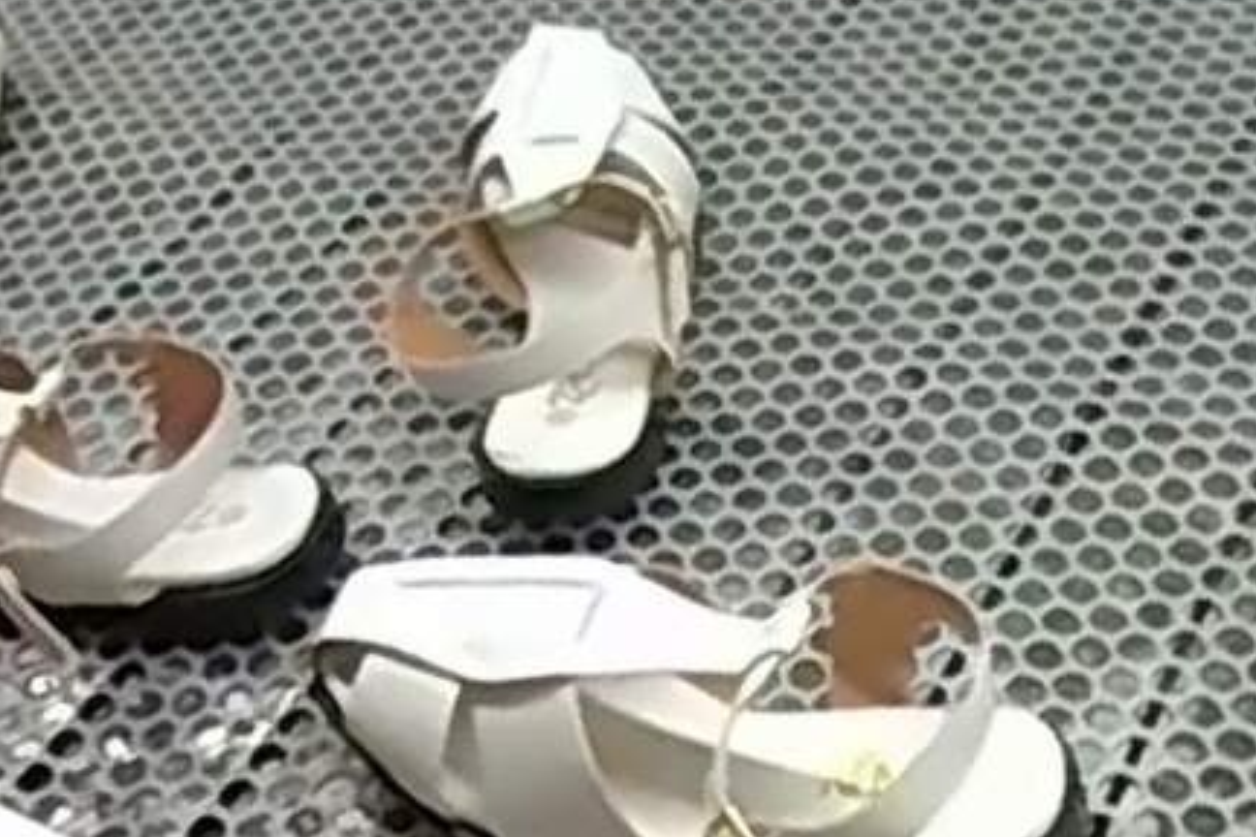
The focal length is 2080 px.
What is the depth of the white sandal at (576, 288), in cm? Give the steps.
Endpoints: (662, 94), (483, 477)
Real span ≈ 15.9 cm
Apparent span = √((662 - 483)² + (477 - 94)²) = 423 px
Distance from the camera = focal length · real span / apparent span = 2080 · 15.9 / 423 = 78.2 cm
